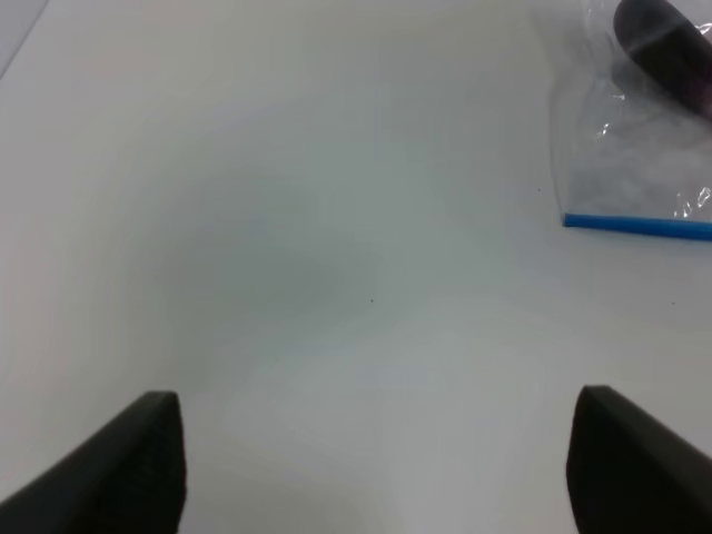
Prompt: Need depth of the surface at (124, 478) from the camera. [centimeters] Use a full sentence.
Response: From where the picture was taken, the surface at (124, 478) is about 9.7 cm away.

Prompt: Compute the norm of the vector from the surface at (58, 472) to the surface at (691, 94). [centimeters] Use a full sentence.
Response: Measured point to point, the surface at (58, 472) and the surface at (691, 94) are 50.2 cm apart.

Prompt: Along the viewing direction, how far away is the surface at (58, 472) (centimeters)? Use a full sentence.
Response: From the lens, the surface at (58, 472) is about 9.3 cm away.

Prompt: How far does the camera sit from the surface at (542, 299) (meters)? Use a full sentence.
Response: In camera coordinates, the surface at (542, 299) has a depth of 0.389 m.

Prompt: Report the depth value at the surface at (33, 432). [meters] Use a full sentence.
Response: Looking through the camera, the surface at (33, 432) is about 0.340 m away.

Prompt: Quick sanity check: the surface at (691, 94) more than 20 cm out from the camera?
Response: Yes.

